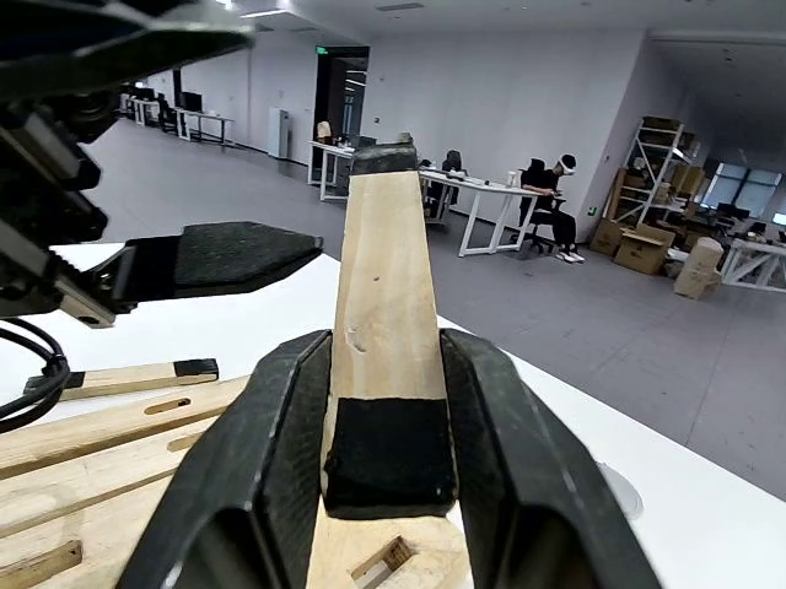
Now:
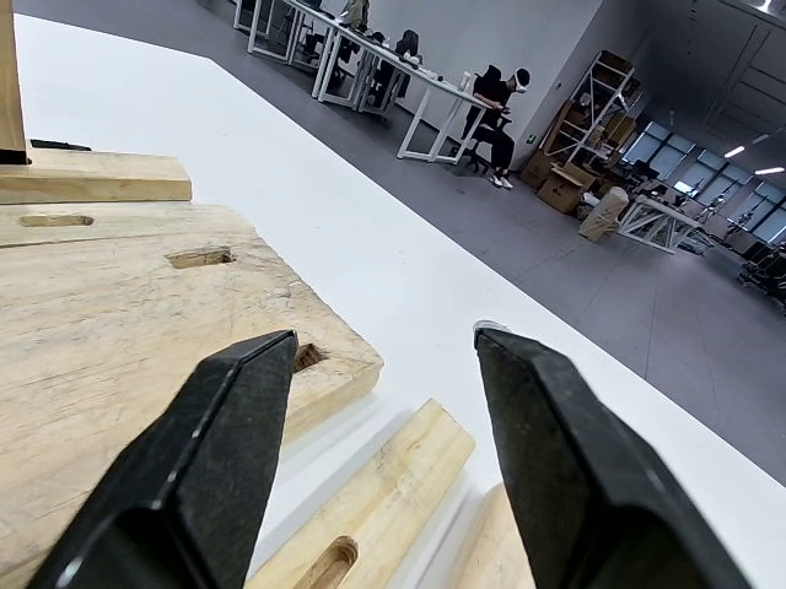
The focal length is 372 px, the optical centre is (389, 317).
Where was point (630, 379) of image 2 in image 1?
[775, 505]
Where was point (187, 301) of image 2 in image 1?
hidden
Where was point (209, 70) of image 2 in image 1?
hidden
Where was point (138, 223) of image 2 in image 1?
hidden
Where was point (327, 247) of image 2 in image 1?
hidden
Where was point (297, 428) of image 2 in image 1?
out of view
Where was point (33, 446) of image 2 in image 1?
out of view
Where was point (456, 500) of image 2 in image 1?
out of view
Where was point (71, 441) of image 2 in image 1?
out of view
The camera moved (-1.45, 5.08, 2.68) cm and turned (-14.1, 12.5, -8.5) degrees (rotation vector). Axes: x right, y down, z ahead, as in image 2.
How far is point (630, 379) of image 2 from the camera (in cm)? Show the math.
In image 1: (775, 505)
Lens distortion: too large to triangulate
Depth ≈ 38.4 cm
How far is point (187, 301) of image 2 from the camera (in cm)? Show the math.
In image 1: hidden, so can't triangulate
Depth ≈ 18.9 cm
